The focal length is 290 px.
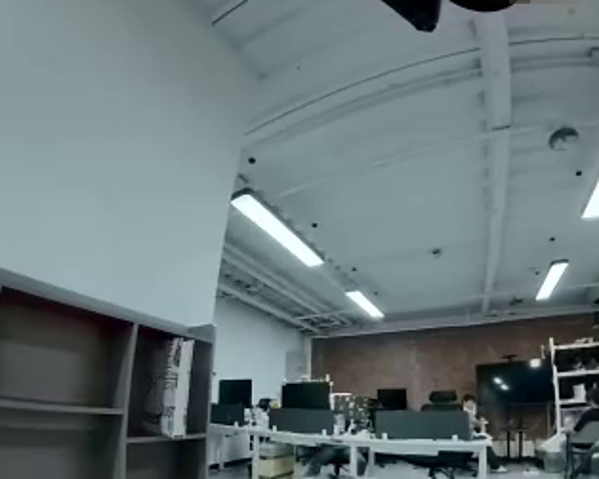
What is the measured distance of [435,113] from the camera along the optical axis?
1.951 m

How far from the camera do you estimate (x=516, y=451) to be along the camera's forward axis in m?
3.060

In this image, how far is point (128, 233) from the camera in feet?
2.713

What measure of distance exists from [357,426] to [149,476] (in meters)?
2.502

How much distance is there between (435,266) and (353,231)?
1.428 m

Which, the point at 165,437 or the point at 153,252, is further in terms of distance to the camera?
the point at 153,252

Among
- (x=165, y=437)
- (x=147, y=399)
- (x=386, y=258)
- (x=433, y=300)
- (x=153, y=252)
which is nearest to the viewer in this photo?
(x=165, y=437)

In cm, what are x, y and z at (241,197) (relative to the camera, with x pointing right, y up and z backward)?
(-41.8, 30.9, -214.4)

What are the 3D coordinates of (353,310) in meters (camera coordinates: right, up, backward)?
(1.008, -1.286, -5.157)

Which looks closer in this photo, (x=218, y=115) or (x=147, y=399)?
(x=147, y=399)

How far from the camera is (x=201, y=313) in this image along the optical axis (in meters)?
0.972

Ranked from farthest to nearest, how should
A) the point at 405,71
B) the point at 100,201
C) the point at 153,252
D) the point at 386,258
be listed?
the point at 386,258, the point at 405,71, the point at 153,252, the point at 100,201

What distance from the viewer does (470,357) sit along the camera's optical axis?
422.7cm

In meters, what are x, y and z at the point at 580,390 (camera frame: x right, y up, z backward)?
(4.275, -1.949, -2.727)

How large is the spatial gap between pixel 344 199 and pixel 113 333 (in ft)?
8.088

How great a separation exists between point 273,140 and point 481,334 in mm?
4662

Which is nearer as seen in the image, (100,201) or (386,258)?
(100,201)

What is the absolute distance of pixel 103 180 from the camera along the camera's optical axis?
799 mm

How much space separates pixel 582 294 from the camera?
3.704 metres

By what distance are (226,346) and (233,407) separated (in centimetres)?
133.0

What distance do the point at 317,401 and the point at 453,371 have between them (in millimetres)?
3016

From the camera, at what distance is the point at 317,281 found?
4.465m

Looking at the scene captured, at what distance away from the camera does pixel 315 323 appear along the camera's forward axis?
5536 mm
